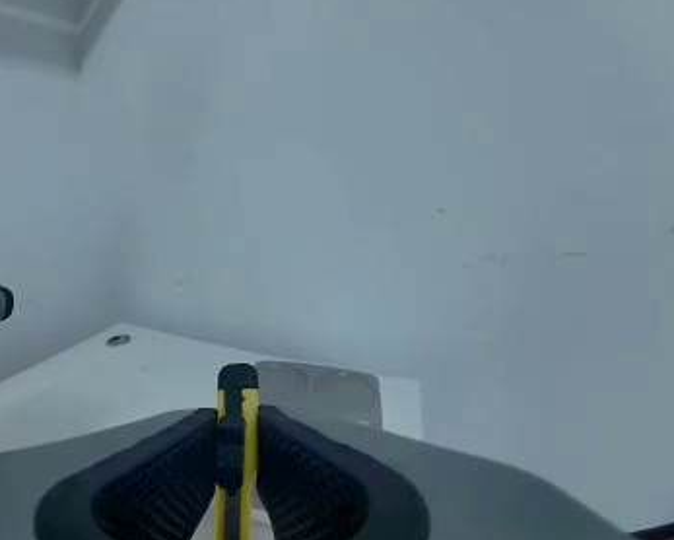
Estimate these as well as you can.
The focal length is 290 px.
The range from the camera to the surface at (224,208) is 0.638 m.
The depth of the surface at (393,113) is 0.540 m.
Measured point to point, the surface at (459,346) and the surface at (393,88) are 0.526 m apart.
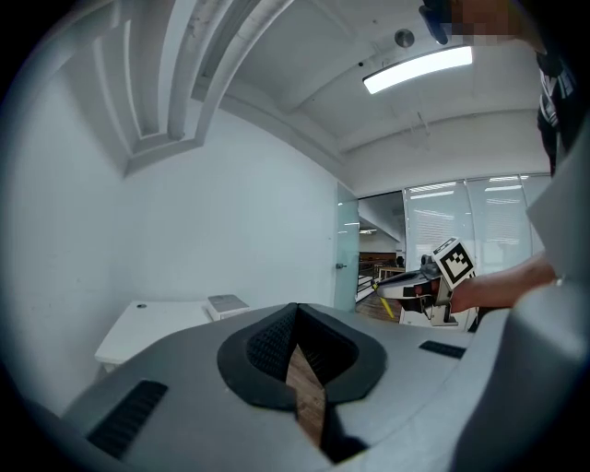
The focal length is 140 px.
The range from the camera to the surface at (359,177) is 2.648 m.
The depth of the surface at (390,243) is 4.917 m.
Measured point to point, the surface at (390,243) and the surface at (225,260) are 5.787 m apart.
